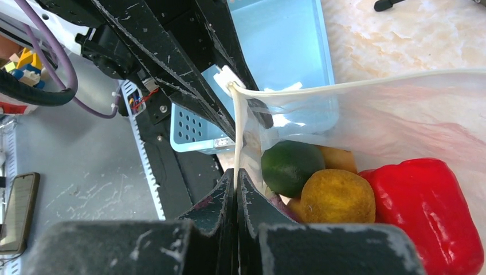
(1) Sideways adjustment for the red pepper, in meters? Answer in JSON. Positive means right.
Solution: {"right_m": 0.135}
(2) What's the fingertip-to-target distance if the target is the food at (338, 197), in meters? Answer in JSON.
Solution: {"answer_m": 0.079}
